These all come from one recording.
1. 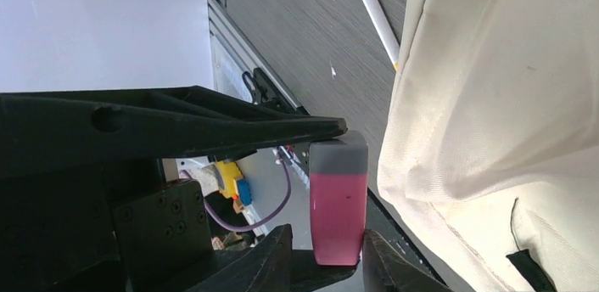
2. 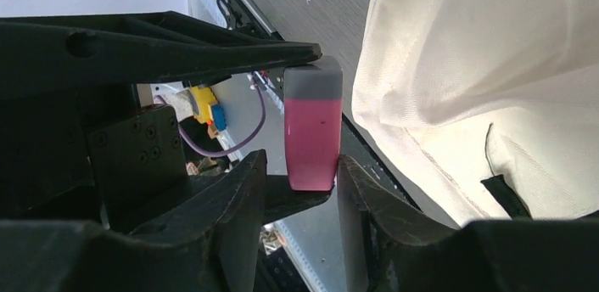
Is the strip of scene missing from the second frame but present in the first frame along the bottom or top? Top
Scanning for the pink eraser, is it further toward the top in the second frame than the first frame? Yes
